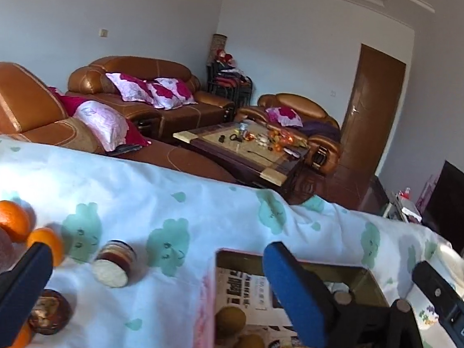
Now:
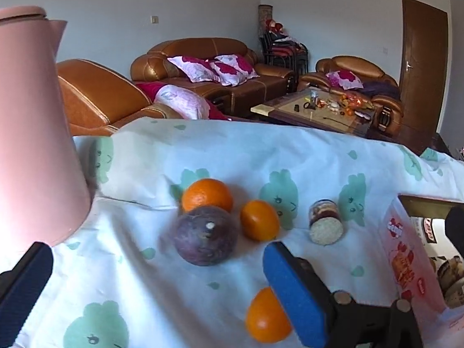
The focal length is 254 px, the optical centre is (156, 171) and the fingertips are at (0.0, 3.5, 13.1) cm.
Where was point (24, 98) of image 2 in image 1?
out of view
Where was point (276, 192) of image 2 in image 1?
[79, 223]
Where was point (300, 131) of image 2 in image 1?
[123, 166]
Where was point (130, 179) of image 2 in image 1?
out of view
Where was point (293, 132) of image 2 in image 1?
[116, 166]
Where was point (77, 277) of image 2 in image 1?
out of view
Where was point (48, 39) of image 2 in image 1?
out of view
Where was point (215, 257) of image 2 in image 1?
out of view
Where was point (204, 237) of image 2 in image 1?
out of view
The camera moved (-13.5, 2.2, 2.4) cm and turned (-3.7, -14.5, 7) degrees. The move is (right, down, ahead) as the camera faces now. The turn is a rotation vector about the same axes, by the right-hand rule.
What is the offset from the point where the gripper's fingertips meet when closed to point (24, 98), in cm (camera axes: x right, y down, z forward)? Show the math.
Same point in image 1: out of view, so can't triangulate
Estimated depth ≈ 17.5 cm
Right of the camera ≈ -10.4 cm
Down from the camera ≈ -5.8 cm
From the fingertips = (right, down, depth) - fingertips = (-10.4, -5.8, 17.5) - (0.0, 3.5, 13.1) = (-10.4, -9.3, 4.4) cm
Would the fingertips close on that exact spot? no
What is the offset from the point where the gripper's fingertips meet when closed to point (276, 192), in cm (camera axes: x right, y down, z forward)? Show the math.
Same point in image 1: (79, 223)
Lens distortion: too large to triangulate
Estimated depth ≈ 24.8 cm
Right of the camera ≈ 12.7 cm
Down from the camera ≈ 2.2 cm
From the fingertips = (right, down, depth) - fingertips = (12.7, 2.2, 24.8) - (0.0, 3.5, 13.1) = (12.7, -1.3, 11.7) cm
Would the fingertips close on that exact spot? no
